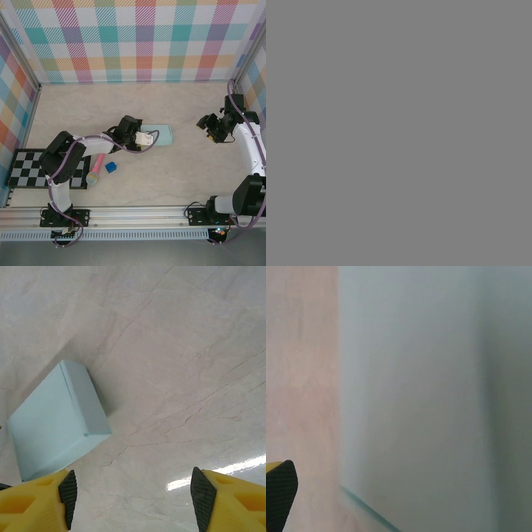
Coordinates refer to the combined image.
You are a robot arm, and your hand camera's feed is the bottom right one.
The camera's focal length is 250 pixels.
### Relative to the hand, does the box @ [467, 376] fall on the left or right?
That's right.

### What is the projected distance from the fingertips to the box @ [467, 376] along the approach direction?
About 0.049 m, forward only.

